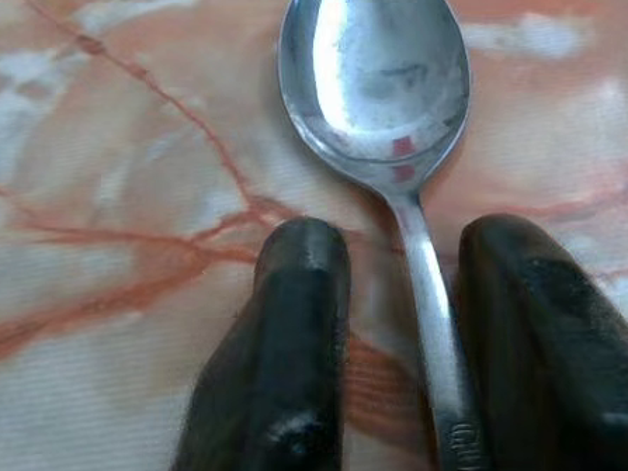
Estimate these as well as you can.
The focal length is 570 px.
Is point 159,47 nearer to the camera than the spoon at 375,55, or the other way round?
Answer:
the spoon at 375,55
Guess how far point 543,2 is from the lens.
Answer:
0.140 meters
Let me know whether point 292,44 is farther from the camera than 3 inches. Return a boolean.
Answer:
true
